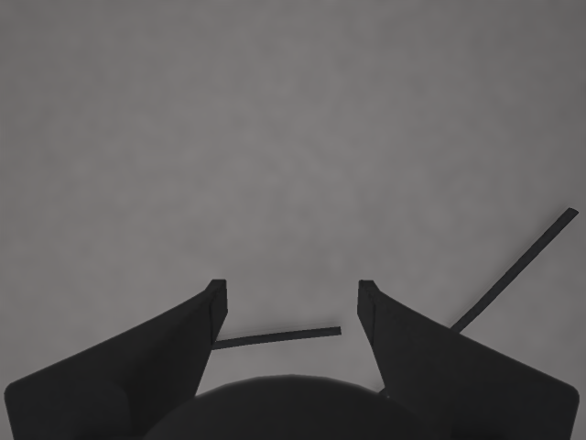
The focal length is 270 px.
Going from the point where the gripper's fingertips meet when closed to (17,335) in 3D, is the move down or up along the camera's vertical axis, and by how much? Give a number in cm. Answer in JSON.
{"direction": "down", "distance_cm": 3.1}

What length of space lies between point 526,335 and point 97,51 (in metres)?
0.271

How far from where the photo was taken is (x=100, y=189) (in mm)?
143

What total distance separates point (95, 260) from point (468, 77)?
8.38 inches

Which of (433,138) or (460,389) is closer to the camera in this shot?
(460,389)

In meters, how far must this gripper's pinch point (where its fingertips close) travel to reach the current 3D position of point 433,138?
0.104

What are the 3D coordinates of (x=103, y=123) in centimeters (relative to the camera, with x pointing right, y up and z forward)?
(-9.4, 4.8, 13.6)

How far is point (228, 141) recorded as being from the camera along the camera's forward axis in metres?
0.137

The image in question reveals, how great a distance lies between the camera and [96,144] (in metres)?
0.138

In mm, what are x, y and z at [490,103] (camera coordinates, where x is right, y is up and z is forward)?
(95, 56, 131)

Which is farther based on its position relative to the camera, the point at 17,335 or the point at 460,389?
the point at 17,335

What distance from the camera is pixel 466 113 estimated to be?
5.21 inches

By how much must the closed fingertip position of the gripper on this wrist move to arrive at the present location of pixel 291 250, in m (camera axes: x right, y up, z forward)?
(0.000, 0.021, 0.014)

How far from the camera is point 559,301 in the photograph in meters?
0.153

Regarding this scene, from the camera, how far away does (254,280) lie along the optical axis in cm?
15.3

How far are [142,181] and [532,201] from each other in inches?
7.94

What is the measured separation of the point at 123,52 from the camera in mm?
129

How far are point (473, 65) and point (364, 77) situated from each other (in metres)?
0.051

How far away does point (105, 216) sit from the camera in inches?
5.75

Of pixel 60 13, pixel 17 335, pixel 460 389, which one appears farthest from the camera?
pixel 17 335

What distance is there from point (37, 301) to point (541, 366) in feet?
0.974

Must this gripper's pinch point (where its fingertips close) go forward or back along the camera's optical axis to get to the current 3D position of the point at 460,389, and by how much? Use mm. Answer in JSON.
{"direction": "back", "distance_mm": 80}

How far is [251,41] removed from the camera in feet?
0.416

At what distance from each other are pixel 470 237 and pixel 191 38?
6.72 inches

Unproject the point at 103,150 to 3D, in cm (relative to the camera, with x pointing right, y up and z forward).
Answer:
(-9.6, 3.5, 13.9)

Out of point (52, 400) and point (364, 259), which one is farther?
point (364, 259)

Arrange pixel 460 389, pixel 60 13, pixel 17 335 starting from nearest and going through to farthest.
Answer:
1. pixel 460 389
2. pixel 60 13
3. pixel 17 335
